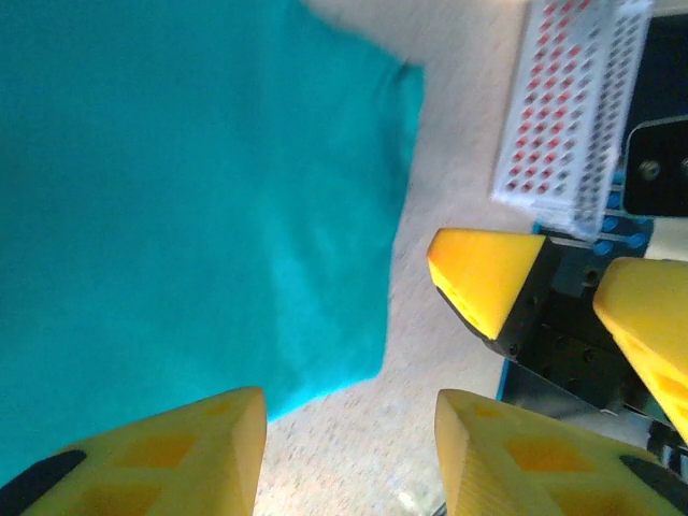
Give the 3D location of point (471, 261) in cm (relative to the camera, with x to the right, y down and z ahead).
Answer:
(6.0, 0.2, 19.6)

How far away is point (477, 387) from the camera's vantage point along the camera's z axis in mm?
556

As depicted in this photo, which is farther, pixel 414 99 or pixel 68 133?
pixel 414 99

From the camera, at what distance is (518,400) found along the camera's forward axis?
26.34 inches

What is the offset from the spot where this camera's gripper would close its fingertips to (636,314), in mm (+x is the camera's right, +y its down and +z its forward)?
(68, -21, 5)

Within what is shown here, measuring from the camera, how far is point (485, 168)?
1.377 feet

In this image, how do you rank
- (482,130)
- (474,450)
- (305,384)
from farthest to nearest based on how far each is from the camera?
1. (482,130)
2. (305,384)
3. (474,450)

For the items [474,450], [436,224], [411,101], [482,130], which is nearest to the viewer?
[474,450]

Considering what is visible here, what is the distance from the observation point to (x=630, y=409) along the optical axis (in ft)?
0.559

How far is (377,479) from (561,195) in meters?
0.311

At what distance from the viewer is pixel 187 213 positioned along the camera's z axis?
0.158m

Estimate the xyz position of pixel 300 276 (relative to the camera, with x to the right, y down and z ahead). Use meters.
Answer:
(-0.023, 0.010, 0.219)

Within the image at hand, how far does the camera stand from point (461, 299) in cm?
19.9

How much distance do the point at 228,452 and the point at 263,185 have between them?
13.3 centimetres

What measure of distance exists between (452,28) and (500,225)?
0.249 meters

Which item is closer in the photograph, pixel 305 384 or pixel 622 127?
pixel 305 384

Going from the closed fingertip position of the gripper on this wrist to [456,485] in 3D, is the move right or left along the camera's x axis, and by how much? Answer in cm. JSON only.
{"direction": "right", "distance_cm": 2.0}

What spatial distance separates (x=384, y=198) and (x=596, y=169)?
46.0cm

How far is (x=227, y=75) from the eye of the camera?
0.522 feet

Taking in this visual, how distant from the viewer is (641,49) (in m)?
0.609

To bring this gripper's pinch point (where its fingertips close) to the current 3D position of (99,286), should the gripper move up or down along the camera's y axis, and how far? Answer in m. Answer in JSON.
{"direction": "up", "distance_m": 0.024}

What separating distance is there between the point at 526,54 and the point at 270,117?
35.9 cm

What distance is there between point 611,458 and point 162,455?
7.1 centimetres

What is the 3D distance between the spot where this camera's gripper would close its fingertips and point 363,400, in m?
0.236

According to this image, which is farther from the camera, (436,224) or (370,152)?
(436,224)

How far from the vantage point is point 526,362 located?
0.679ft

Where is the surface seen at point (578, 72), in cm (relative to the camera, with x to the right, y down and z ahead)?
(22.1, -17.4, 39.0)
